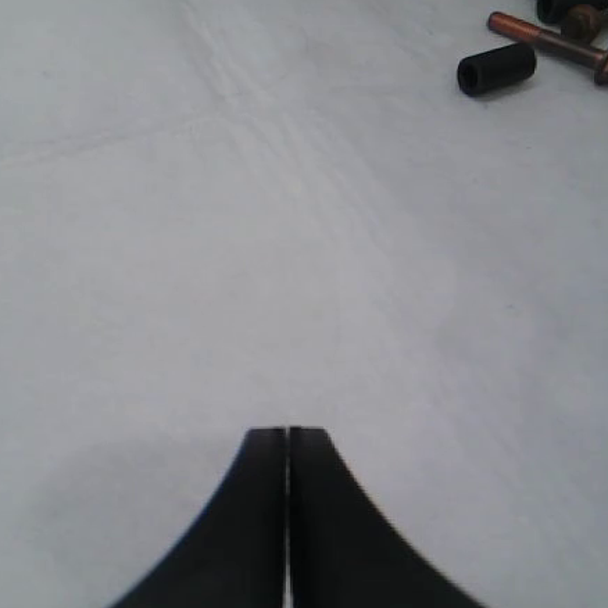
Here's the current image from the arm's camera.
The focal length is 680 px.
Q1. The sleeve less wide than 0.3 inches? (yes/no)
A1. No

